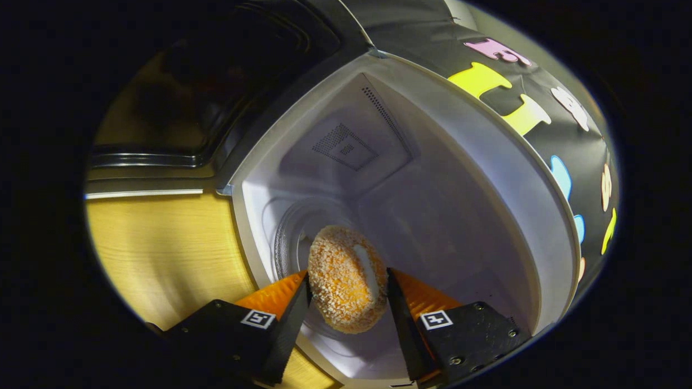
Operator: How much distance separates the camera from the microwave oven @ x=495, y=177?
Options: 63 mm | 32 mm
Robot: 63 mm
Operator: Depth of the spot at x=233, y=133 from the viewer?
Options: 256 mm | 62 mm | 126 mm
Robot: 126 mm
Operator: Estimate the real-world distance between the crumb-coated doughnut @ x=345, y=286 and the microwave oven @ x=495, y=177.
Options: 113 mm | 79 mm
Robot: 113 mm
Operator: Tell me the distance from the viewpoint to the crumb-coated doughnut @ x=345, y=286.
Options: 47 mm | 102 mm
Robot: 102 mm
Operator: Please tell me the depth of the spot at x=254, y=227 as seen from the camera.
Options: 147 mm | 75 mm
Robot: 147 mm
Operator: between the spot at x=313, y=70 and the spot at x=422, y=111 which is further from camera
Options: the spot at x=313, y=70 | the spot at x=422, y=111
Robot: the spot at x=313, y=70
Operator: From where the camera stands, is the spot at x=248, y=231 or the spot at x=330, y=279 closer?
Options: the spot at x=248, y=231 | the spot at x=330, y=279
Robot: the spot at x=330, y=279
